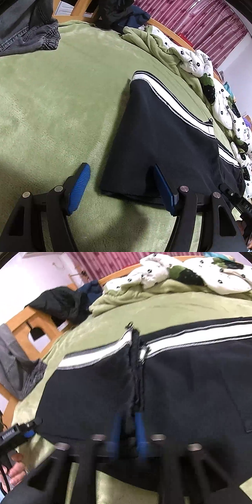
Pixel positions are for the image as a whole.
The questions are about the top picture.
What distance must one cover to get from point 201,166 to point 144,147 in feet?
0.475

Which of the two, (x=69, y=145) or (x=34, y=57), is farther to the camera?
(x=34, y=57)

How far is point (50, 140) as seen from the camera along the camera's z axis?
0.099 meters

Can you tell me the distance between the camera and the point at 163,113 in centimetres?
19.9

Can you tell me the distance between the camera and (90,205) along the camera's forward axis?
84 mm

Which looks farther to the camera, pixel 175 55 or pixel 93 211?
pixel 175 55

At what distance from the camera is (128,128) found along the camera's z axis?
0.137 metres

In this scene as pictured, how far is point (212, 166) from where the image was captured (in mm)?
209

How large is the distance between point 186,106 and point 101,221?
0.421m

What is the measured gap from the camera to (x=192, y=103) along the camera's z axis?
0.478 meters

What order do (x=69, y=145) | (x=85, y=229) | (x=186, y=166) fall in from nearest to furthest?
(x=85, y=229)
(x=69, y=145)
(x=186, y=166)

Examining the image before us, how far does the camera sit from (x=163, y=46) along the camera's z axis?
0.593 meters

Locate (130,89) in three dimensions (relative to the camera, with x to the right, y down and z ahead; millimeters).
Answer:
(8, -58, 188)

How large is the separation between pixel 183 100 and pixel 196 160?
0.947ft

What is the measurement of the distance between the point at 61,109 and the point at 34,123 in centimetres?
3.8

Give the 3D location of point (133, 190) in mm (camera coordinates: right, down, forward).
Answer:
(7, 60, 100)

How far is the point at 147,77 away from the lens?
0.740 ft

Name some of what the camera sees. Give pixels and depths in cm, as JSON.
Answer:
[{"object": "green bed cover", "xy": [46, 97], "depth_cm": 12.3}]
